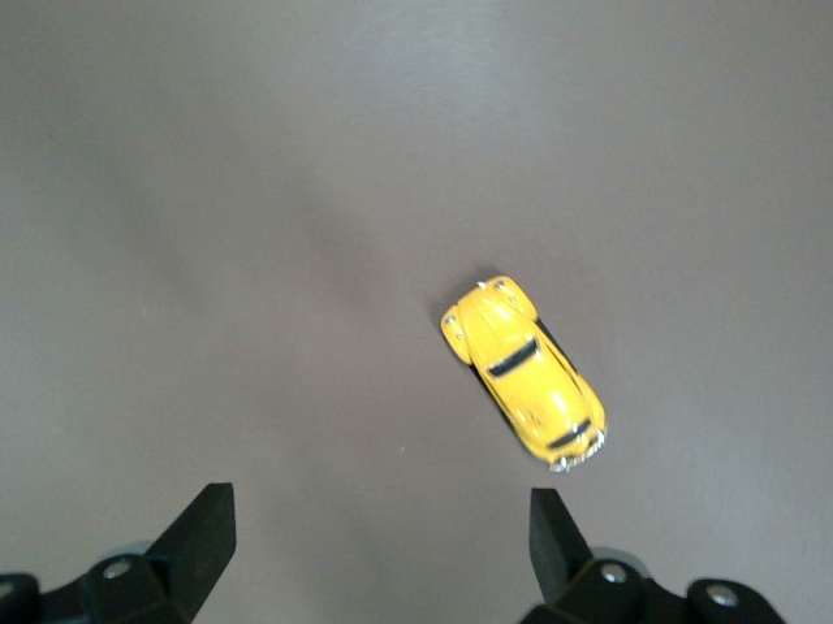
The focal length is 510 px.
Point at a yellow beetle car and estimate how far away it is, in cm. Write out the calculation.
Pixel: (492, 328)
Edges: (467, 293), (589, 455)
Size in the image = √((589 − 467)² + (455 − 293)²) = 203 px
Actual size ≈ 10.6 cm
Depth = focal length × actual size ÷ size in the image = 510 × 10.6 ÷ 203 = 26.6 cm
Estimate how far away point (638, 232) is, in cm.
26.6
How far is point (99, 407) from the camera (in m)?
0.30
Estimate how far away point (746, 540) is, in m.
0.28
